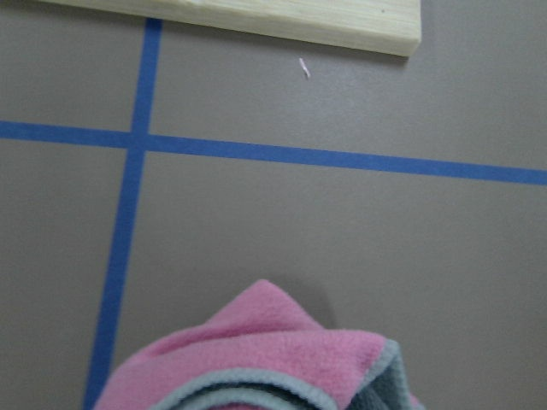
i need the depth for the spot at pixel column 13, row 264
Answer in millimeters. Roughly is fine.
197 millimeters from the camera.

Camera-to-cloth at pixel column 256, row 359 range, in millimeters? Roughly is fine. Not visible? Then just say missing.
Around 154 millimeters.

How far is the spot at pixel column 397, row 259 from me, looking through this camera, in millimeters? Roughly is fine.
About 225 millimeters from the camera.

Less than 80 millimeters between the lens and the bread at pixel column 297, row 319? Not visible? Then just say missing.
missing

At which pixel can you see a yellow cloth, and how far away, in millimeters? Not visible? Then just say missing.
missing

